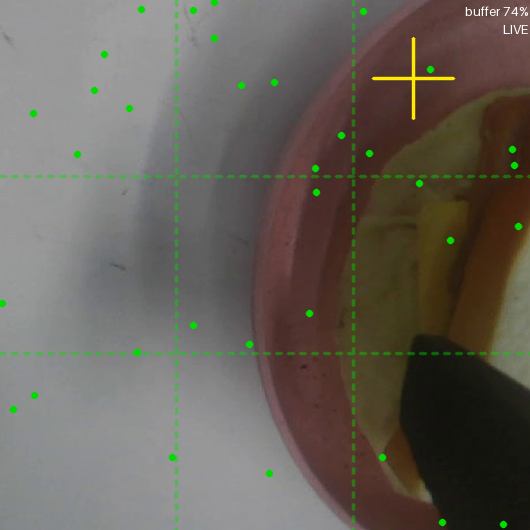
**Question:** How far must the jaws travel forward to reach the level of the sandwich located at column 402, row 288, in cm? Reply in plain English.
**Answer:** For the fingertips to be even with the sandwich located at column 402, row 288, the arm must advance 6.5 centimetres.

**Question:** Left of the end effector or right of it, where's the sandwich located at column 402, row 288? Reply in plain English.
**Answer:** For alignment with the sandwich located at column 402, row 288, the direction of travel is right.

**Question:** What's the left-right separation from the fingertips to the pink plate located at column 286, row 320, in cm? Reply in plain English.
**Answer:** The sideways correction needed to align the end effector with the pink plate located at column 286, row 320 is 3.4 centimetres right.

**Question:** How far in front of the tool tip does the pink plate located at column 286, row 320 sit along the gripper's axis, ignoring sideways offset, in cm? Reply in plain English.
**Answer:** The remaining forward travel before the fingers are even with the pink plate located at column 286, row 320 is 7.4 centimetres.

